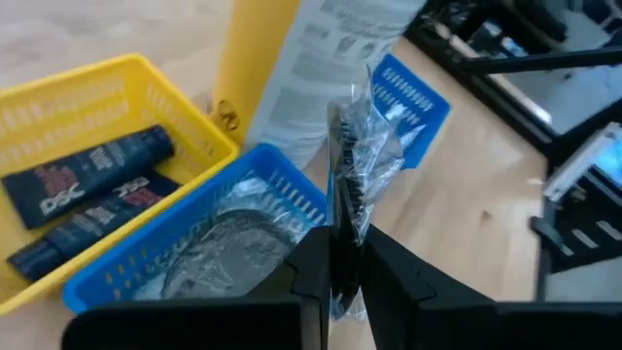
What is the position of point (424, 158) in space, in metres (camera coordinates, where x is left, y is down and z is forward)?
(-0.145, -0.026, 0.411)

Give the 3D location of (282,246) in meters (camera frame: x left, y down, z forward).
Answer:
(0.023, 0.051, 0.235)

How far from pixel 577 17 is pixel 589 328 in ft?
4.533

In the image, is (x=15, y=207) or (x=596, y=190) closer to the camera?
(x=15, y=207)

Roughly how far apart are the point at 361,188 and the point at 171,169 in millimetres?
208

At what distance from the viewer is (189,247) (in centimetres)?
21.1

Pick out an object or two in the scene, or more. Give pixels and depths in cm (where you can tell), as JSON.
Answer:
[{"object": "clear bag", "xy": [342, 226]}, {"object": "yellow basket", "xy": [58, 126], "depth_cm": 21.5}]

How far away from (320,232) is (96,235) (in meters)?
0.161

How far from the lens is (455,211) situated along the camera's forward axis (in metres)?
0.381

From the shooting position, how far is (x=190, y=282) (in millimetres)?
201

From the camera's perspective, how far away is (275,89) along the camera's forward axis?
0.655ft

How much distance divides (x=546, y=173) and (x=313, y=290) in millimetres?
620

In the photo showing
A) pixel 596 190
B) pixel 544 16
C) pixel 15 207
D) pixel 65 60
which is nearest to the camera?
pixel 15 207

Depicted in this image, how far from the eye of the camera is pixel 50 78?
19.4 cm

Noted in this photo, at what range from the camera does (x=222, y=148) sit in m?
0.229

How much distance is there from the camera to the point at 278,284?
0.211ft

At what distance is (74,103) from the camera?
0.214 meters
